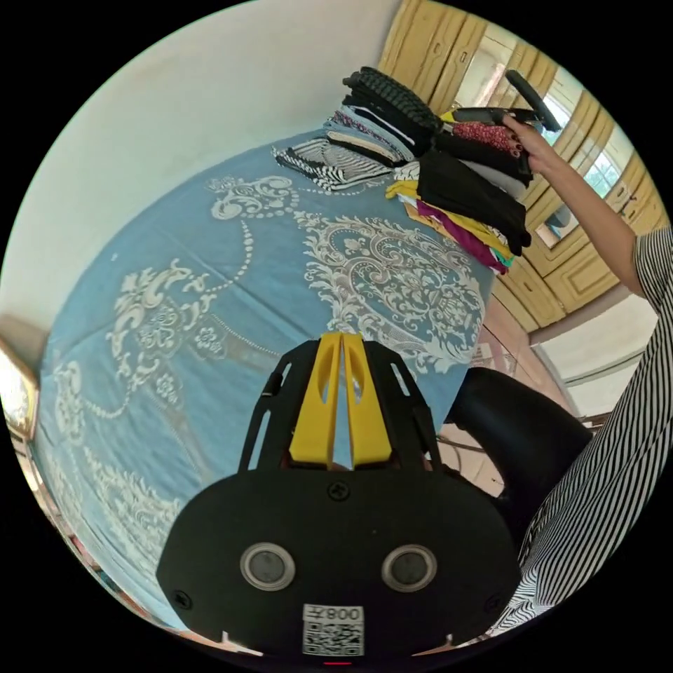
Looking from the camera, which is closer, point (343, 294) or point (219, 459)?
point (219, 459)

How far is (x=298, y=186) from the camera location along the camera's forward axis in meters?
0.454

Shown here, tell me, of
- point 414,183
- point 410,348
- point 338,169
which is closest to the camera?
point 410,348

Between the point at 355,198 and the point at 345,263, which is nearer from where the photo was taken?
the point at 345,263

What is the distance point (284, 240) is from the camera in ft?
1.249

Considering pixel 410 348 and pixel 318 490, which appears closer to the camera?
pixel 318 490

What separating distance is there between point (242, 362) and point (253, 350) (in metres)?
0.027

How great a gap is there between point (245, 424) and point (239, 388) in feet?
0.184

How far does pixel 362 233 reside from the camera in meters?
0.419

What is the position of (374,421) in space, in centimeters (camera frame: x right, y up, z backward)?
(1.4, -3.1, -7.2)

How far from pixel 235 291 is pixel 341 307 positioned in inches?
7.89

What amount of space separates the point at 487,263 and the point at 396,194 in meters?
0.347

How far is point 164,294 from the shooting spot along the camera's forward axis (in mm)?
302

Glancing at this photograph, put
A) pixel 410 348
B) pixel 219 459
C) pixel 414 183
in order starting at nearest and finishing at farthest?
pixel 219 459
pixel 410 348
pixel 414 183

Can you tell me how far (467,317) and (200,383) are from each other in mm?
537

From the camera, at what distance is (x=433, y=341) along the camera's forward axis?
0.350m

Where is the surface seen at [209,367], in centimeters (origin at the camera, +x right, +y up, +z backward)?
(-21.2, -4.2, -28.1)

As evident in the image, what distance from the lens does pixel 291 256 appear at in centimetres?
37.0

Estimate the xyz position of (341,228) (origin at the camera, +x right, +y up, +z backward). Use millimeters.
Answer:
(6, 265, -416)

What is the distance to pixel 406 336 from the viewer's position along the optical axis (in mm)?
347

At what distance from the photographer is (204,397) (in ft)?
0.869

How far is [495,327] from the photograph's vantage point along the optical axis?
1.204 meters

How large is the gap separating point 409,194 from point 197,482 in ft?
2.608
